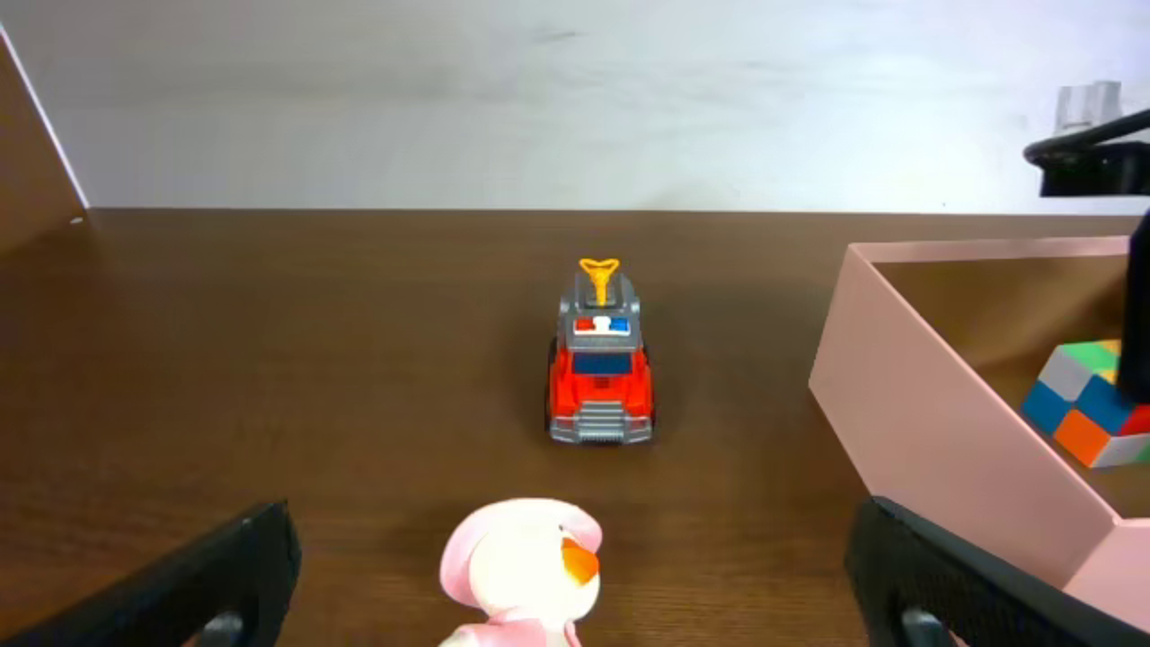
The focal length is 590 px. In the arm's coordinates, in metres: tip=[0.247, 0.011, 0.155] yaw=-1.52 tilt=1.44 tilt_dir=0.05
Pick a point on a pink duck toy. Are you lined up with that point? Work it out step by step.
Pink duck toy: at (523, 574)
Going straight down, the gripper lands: below the image
Error right in the image ≈ -0.020 m
Error up in the image ≈ 0.075 m
Image right, in the arm's axes = (cos(yaw), sin(yaw)) = (cos(-1.52), sin(-1.52)) = (0.051, -0.999)
Image up, in the arm's axes = (-sin(yaw), cos(yaw)) = (0.999, 0.051)
Move = error right · image right + error up · image up = -0.020 · (0.051, -0.999) + 0.075 · (0.999, 0.051) = (0.074, 0.024) m
Goal = tip + move = (0.247, 0.011) + (0.074, 0.024) = (0.321, 0.035) m
Length of the move = √(0.074² + 0.024²) = 0.078 m
Lined up (within 0.02 m)? 0.078 ≥ 0.02, so no
